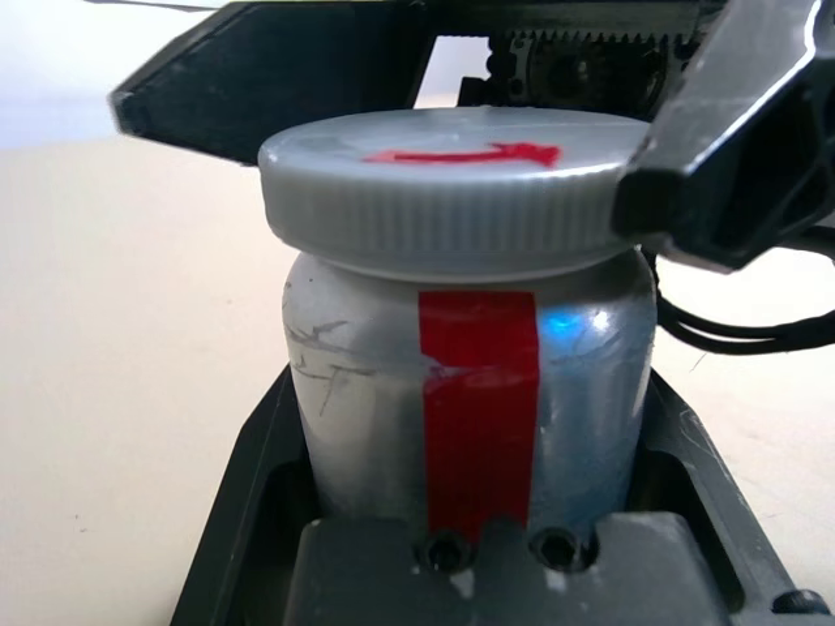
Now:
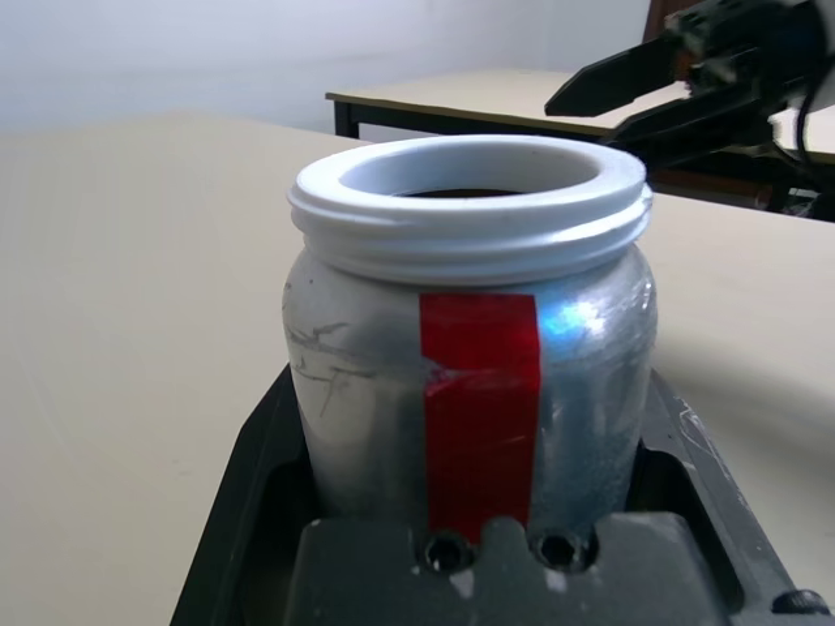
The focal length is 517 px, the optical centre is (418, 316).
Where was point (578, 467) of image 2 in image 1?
on the gripper
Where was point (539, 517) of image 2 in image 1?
on the gripper
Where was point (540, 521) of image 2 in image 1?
on the gripper
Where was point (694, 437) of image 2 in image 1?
on the gripper
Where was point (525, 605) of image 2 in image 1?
on the gripper
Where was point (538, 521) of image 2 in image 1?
on the gripper
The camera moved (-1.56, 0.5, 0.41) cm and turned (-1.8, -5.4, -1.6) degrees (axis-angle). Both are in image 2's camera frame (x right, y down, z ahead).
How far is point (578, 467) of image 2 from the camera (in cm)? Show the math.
Match in image 1: it moves with the camera, so can't triangulate
Estimated depth ~ 7.0 cm
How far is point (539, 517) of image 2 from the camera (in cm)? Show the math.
Match in image 1: it moves with the camera, so can't triangulate
Estimated depth ~ 7.1 cm
